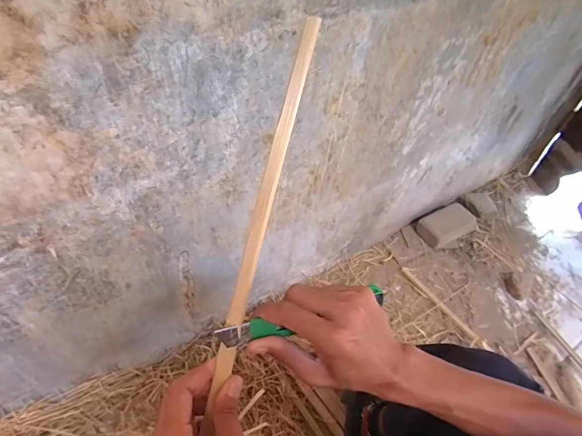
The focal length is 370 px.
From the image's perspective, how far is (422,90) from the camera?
2.723ft

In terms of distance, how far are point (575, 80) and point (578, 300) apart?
0.77 m

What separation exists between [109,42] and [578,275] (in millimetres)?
1503

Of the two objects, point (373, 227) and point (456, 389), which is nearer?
point (456, 389)

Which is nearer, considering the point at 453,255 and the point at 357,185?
the point at 357,185

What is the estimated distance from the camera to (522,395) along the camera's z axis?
0.38 meters

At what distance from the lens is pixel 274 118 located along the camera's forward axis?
625mm

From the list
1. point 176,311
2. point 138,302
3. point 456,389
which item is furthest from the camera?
point 176,311

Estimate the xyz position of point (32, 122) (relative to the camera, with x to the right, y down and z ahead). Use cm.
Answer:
(-29.3, -10.8, 42.3)

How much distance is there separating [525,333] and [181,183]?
1.08m

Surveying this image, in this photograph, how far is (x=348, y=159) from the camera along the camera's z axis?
83.7 cm

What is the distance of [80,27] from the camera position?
1.280ft

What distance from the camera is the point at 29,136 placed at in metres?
0.43

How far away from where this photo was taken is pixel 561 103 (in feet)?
4.62

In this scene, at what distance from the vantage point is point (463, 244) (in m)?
1.31

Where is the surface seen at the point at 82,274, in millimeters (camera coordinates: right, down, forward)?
(-346, 94, 617)

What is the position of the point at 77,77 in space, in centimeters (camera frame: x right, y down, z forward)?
(-24.0, -15.8, 41.8)

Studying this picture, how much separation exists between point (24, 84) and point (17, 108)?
2.9 cm

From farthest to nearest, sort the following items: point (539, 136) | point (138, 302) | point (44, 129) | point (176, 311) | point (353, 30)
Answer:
1. point (539, 136)
2. point (176, 311)
3. point (138, 302)
4. point (353, 30)
5. point (44, 129)

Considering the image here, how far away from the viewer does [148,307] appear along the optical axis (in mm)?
779

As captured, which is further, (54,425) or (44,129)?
(54,425)

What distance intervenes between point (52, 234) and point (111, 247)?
9.6 centimetres

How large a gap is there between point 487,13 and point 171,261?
2.715 ft
